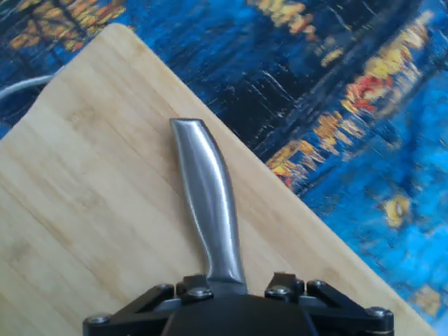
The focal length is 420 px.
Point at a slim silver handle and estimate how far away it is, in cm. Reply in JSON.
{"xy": [203, 171], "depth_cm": 28.8}
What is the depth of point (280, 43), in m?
0.314
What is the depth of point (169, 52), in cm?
31.5
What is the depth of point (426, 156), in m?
0.314
